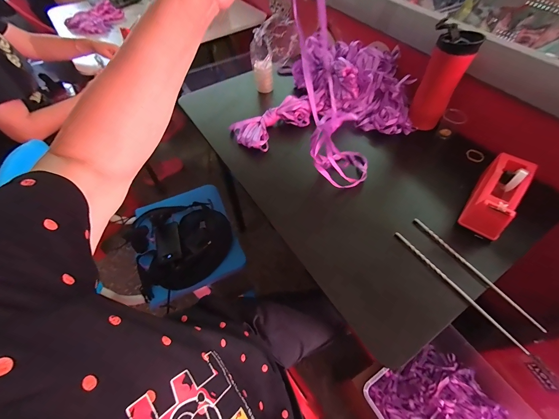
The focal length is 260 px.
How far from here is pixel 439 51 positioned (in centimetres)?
52.4

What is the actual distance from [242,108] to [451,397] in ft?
3.021

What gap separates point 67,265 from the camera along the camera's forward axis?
0.690 feet

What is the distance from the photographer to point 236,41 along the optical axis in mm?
1256

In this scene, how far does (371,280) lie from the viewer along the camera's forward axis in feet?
1.578

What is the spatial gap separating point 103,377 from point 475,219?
1.730 feet

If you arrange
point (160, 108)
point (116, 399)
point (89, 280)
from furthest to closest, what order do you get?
point (160, 108), point (89, 280), point (116, 399)

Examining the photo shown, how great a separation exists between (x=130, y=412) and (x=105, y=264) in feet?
4.634

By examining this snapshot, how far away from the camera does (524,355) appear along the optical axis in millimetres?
560

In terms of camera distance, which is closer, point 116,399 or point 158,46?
point 116,399

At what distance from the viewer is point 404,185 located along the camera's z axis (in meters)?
0.770

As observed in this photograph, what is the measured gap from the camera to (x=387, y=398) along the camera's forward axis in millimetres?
682

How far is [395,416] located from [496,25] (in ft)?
4.185

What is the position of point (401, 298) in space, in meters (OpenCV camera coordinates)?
(0.204, 0.149, 0.435)

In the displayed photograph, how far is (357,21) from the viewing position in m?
0.834

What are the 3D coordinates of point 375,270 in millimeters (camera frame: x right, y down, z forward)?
(177, 114, 483)

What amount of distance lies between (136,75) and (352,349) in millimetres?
1037

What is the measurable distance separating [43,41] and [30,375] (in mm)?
1458

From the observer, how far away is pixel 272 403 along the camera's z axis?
0.368m

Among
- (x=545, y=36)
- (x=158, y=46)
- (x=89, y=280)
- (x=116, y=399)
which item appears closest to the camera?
(x=116, y=399)

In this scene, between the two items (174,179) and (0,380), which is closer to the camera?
(0,380)

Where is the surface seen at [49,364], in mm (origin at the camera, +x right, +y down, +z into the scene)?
(-143, 96, 162)

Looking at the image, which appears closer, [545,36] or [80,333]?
[80,333]
